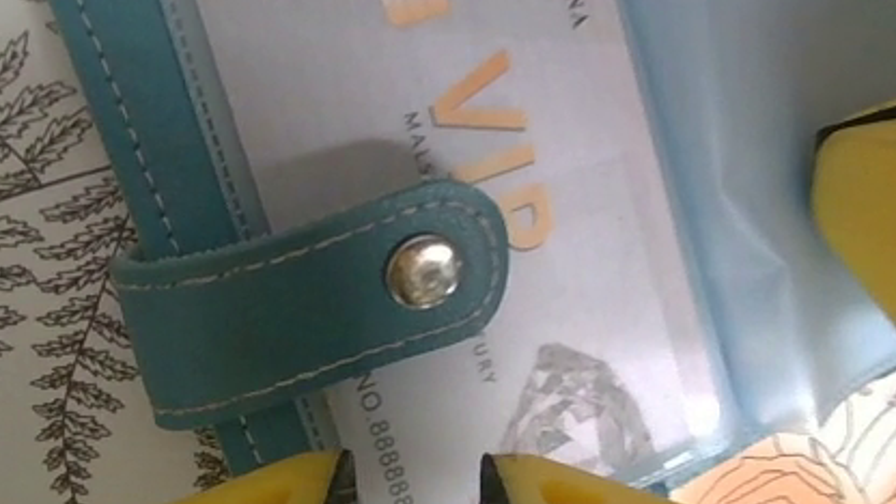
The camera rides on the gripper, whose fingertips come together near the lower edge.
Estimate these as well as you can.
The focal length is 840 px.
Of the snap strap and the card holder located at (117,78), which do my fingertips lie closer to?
I'd say the snap strap.

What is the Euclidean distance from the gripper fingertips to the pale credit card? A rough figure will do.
About 4cm.

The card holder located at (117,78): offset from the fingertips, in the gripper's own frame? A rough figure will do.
Shift 4cm to the left, 4cm up and 3cm forward.

